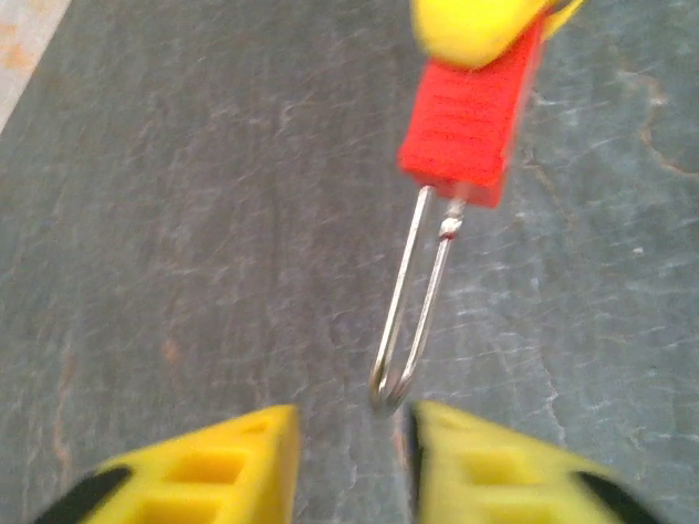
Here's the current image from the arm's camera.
Operator: In this picture, how far from the camera is the shackle located at (x=407, y=329)?
Robot: Approx. 26.5 centimeters
Operator: Point (x=146, y=87) from the shackle located at (x=407, y=329), distance?
Robot: Approx. 35.7 centimeters
Operator: What's the range from the camera to point (x=586, y=209)?
Robot: Approx. 25.4 centimeters
Operator: Point (x=201, y=427) and point (x=209, y=64): distance?
Robot: Approx. 32.1 centimeters
